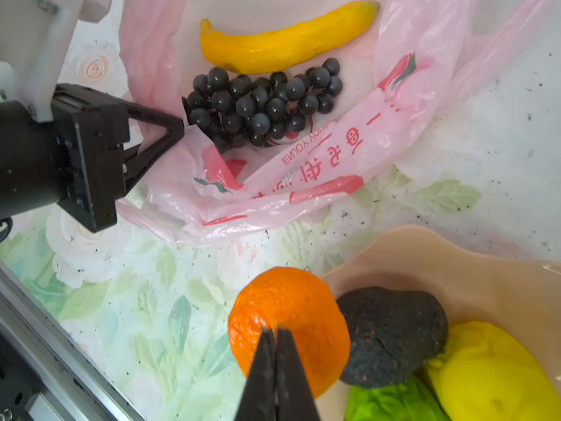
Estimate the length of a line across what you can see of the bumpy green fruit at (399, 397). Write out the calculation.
Real size ≈ 5.3 cm
Edge pixels: (348, 397), (435, 397)
Size in the image = 435 − 348 = 87 px
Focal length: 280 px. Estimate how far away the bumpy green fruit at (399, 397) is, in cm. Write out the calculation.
Distance = focal length × real size / size in the image = 280 × 5.3 / 87 = 17.1 cm
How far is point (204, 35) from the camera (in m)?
0.28
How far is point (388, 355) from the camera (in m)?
0.16
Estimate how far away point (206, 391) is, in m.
0.25
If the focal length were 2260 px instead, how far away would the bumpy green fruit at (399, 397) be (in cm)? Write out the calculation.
Distance = focal length × real size / size in the image = 2260 × 5.3 / 87 = 137.7 cm
